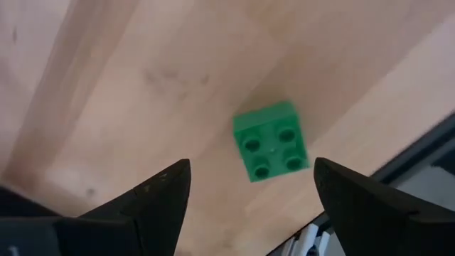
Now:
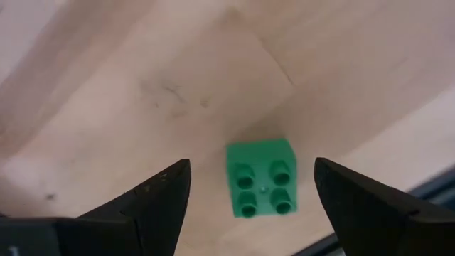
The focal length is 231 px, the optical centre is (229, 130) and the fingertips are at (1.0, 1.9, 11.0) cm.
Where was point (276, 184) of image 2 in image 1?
[282, 142]
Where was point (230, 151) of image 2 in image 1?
[237, 122]
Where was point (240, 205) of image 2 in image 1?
[253, 169]
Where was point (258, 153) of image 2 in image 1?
[263, 118]
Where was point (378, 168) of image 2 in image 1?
[385, 116]
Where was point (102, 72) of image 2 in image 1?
[109, 72]
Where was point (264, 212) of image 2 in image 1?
[277, 172]
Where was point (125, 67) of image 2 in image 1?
[127, 63]
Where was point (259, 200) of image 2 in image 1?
[270, 160]
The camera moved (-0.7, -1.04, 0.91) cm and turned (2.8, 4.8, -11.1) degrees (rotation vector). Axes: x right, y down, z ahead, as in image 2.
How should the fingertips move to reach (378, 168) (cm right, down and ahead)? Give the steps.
Match in image 1: (385, 116)
Lens distortion: small
Without the rotation = (385, 116) rotated by (-2.8, -4.8, 11.1) degrees = (357, 155)
Shift in x = 357 - 378 = -21 px
Pixels from centre = 357 - 229 = 128 px
Depth = (focal length · move right - pixels from centre · move ahead) / shift = (231 · (-0.7) - 128 · 0.91) / (-21) = (-161.7 - 116.48) / (-21) = -278.18 / (-21) = 13.2 cm
Right of the camera = (x - centre x) · depth / focal length = (378 - 229) · 13.2 / 231 = 8.5 cm
Down from the camera = (y - centre y) · depth / focal length = (168 - 130) · 13.2 / 231 = 2.2 cm
Offset = (right, down, depth) - fingertips = (8.5, 2.2, 13.2) - (1.0, 1.9, 11.0) = (7.5, 0.3, 2.2) cm
Between the fingers? no
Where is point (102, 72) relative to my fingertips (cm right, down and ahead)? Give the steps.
Match in image 1: (109, 72)
Lens distortion: small
Without the rotation = (109, 72) rotated by (-2.8, -4.8, 11.1) degrees = (98, 57)
Shift in y = 57 - 72 = -15 px
Pixels from centre = 57 - 130 = -73 px
Depth = (focal length · move down - pixels from centre · move ahead) / shift = (231 · (-1.04) - (-73) · 0.91) / (-15) = (-240.24 - (-66.43)) / (-15) = -173.81 / (-15) = 11.6 cm
Right of the camera = (x - centre x) · depth / focal length = (102 - 229) · 11.6 / 231 = -6.4 cm
Down from the camera = (y - centre y) · depth / focal length = (72 - 130) · 11.6 / 231 = -2.9 cm
Offset = (right, down, depth) - fingertips = (-6.4, -2.9, 11.6) - (1.0, 1.9, 11.0) = (-7.4, -4.8, 0.6) cm
Between the fingers? no
